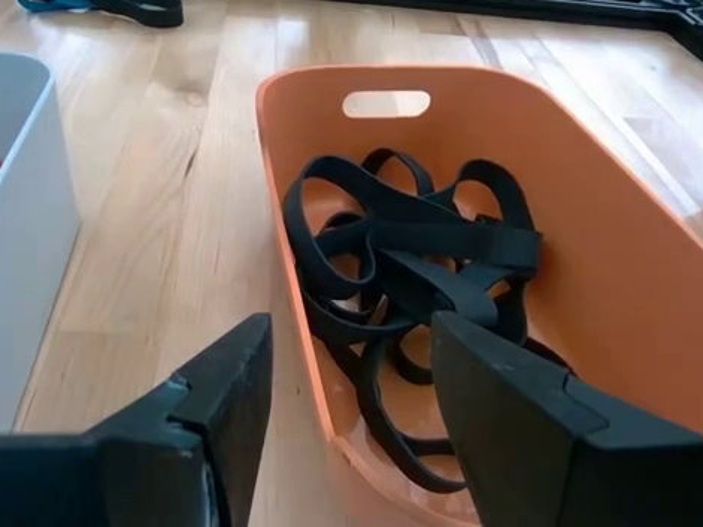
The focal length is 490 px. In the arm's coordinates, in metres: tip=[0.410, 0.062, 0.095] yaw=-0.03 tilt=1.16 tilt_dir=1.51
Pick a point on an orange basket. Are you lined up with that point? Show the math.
Orange basket: pixel (647, 312)
Spot straight below the gripper: (305, 496)
Offset right in the image ≈ 0.132 m
Offset up in the image ≈ 0.057 m
Image right, in the arm's axes = (cos(yaw), sin(yaw)) = (cos(-0.03), sin(-0.03)) = (1.000, -0.030)
Image up, in the arm's axes = (-sin(yaw), cos(yaw)) = (0.030, 1.000)
Move = offset right × image right + offset up × image up = 0.132 × (1.000, -0.030) + 0.057 × (0.030, 1.000) = (0.134, 0.053) m
New position = tip + move = (0.410, 0.062) + (0.134, 0.053) = (0.544, 0.115) m
Length of the move = √(0.134² + 0.053²) = 0.144 m
Lined up (within 0.02 m)? 0.144 ≥ 0.02, so no
